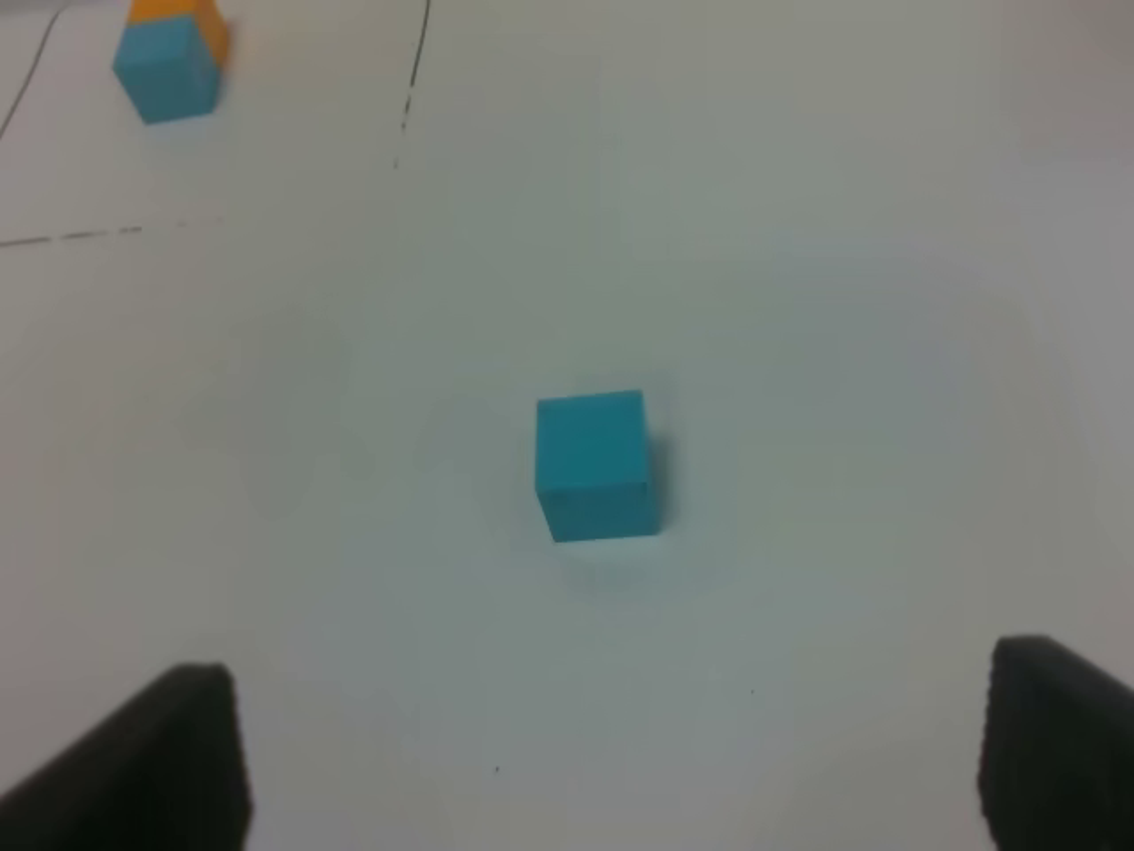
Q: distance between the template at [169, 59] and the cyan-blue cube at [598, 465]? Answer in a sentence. The straight-line distance between the template and the cyan-blue cube is 36.9 cm.
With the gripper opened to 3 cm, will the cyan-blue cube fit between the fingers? no
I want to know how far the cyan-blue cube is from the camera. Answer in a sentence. In this image, the depth of the cyan-blue cube is roughly 38.6 cm.
